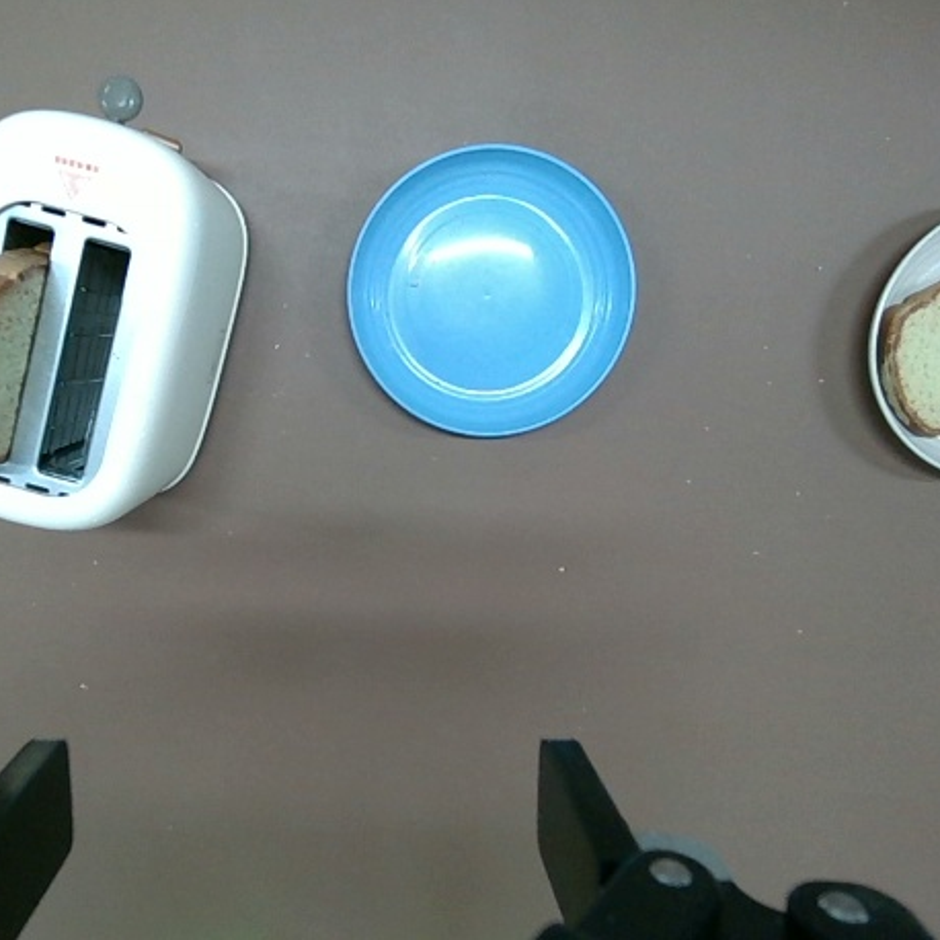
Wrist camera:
Which direction, left or right, would the toaster travel in this view if relocated farther from the gripper on the same side?
left
Is nudging the toaster to the left in the camera frame the way to close the gap between it and the gripper?
no
